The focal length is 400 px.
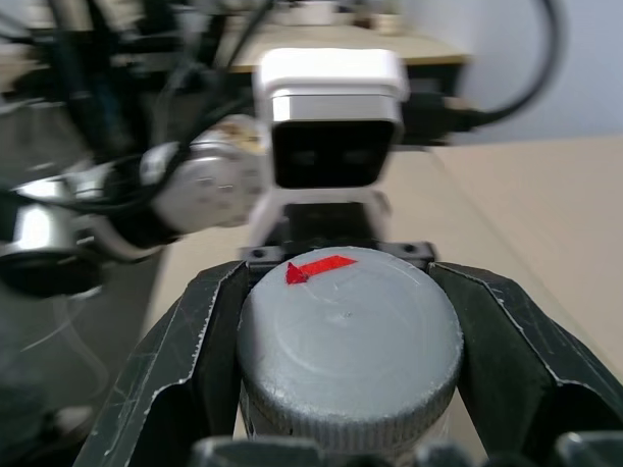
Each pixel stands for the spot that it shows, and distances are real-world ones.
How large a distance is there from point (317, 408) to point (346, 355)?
0.47 inches

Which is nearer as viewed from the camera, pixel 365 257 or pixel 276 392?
pixel 276 392

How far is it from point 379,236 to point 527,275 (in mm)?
329

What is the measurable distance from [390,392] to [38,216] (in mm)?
262

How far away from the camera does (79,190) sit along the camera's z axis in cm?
25.9

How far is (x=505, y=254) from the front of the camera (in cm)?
45.4

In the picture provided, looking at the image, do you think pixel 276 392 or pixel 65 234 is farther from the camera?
pixel 65 234

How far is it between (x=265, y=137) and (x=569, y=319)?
0.365 metres

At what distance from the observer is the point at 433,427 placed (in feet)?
0.245

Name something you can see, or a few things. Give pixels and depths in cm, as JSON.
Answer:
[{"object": "lid", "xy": [349, 356], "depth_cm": 7.7}]

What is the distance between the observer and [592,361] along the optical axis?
62 mm

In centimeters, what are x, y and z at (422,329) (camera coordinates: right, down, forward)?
(2.3, 2.0, 8.2)

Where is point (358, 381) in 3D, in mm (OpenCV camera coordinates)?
(9, 27, 73)

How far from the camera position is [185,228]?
268 millimetres

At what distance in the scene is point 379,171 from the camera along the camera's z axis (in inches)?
6.17

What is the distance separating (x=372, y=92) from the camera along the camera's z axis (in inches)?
5.10

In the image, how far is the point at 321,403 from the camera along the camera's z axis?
0.229ft
